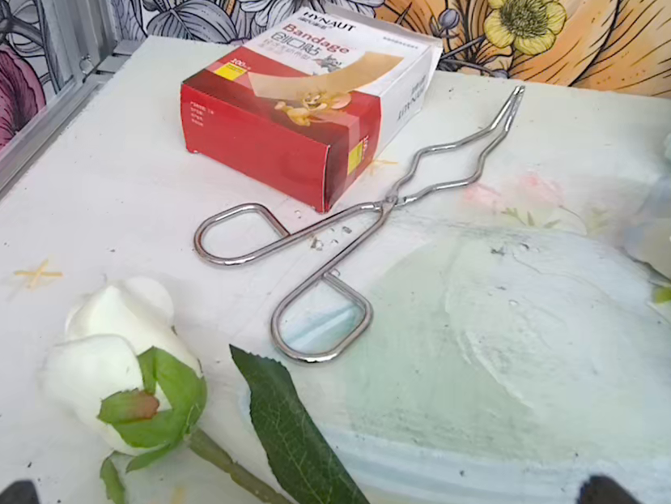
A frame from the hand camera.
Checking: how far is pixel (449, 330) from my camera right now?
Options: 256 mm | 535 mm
256 mm
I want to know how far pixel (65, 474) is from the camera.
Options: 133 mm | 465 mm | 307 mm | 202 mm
202 mm
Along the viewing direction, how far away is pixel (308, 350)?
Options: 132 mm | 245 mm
245 mm
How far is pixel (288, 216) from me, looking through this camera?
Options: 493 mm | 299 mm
299 mm
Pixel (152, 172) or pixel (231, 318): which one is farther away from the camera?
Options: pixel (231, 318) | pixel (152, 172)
pixel (152, 172)
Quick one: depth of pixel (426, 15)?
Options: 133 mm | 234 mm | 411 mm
411 mm
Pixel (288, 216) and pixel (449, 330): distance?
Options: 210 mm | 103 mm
103 mm
